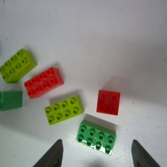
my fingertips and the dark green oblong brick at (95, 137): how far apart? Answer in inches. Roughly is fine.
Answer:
~3 inches
